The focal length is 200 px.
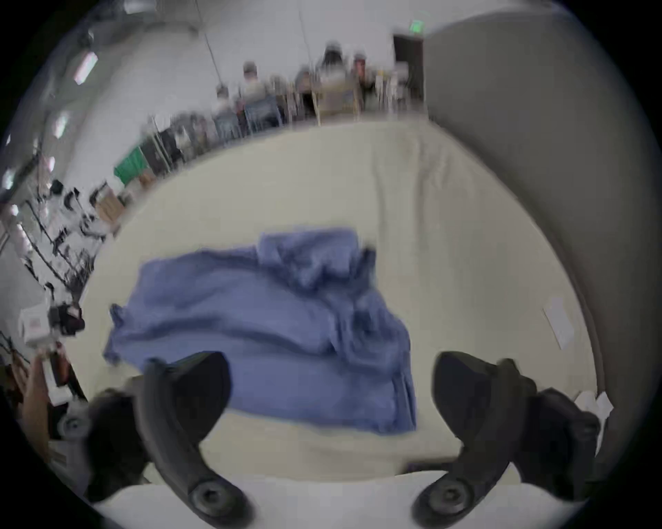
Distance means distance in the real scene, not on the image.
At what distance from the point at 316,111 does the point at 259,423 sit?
9.692 ft

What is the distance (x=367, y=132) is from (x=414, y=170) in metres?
0.409

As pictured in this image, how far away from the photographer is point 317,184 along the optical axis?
454 millimetres

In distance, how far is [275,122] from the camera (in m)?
2.583

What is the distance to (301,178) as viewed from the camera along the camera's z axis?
49.0cm

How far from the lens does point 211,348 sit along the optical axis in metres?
0.239

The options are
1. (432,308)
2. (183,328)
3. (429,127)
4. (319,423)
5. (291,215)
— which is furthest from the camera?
(429,127)

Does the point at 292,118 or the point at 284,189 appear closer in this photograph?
the point at 284,189

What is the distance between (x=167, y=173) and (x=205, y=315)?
5821 mm

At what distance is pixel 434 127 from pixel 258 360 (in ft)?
3.424

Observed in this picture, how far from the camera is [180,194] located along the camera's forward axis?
721 millimetres

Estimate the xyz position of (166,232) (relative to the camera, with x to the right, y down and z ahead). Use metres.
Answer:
(-0.556, -0.111, 0.507)

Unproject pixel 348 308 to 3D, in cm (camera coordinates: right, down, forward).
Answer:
(2.1, 5.2, 23.2)

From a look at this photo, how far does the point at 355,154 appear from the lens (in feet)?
1.754

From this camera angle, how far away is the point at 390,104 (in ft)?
6.667

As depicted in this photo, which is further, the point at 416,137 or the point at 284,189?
the point at 416,137

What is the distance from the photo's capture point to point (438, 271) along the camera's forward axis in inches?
10.13

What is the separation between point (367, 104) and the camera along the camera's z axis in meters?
3.166

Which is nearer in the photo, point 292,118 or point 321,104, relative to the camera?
point 321,104

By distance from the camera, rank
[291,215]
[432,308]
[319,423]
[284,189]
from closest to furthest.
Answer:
[319,423] < [432,308] < [291,215] < [284,189]

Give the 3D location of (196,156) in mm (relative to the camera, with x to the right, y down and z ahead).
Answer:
(-2570, -2074, 2813)

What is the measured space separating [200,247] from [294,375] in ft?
1.206

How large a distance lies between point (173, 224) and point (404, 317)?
2.387 ft
